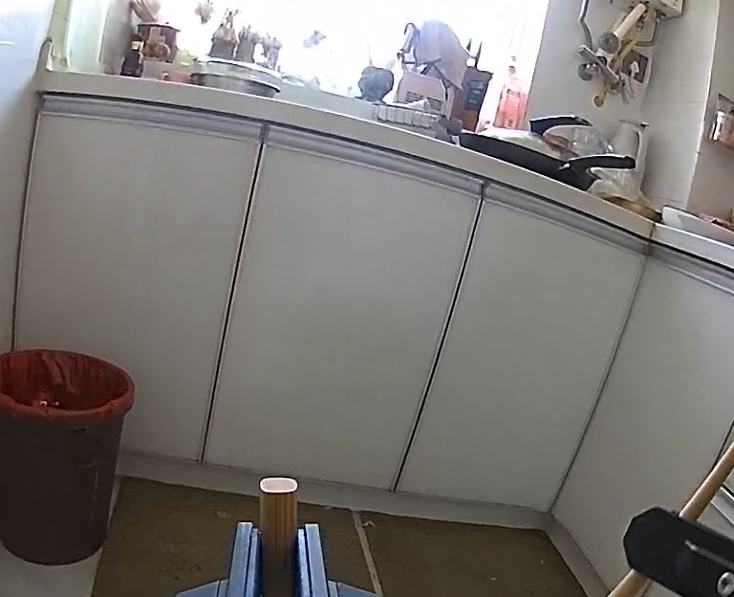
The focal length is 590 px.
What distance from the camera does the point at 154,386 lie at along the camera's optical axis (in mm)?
1030

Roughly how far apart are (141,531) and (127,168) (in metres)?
0.65

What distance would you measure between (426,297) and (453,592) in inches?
22.22

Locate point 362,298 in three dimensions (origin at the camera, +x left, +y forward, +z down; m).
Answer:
(0.008, 1.061, -0.001)

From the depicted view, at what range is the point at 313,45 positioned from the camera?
1512mm

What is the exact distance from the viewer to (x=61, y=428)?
0.72 meters

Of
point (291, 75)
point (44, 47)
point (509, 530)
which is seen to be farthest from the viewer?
point (291, 75)

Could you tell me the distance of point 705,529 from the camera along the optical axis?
0.13m

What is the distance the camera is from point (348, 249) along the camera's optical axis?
3.394ft

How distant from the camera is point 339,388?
3.606 ft

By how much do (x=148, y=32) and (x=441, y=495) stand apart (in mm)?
1328

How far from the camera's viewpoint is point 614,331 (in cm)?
117.9

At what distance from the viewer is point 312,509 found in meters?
1.18

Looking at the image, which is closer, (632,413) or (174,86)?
(174,86)

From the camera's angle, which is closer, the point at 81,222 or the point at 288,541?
the point at 288,541

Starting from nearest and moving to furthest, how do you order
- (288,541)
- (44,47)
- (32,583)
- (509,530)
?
(288,541) < (32,583) < (44,47) < (509,530)

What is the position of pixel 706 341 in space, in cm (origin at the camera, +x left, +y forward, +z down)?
(-61.6, 93.8, 4.9)

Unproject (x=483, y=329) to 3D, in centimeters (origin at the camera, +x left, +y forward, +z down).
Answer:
(-22.3, 112.1, 5.5)

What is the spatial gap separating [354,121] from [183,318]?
45.3 centimetres

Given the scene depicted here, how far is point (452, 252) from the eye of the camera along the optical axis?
1073 millimetres

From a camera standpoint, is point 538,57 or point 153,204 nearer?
point 153,204

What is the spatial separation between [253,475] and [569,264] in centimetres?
76.0

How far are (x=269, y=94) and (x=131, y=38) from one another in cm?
39.9
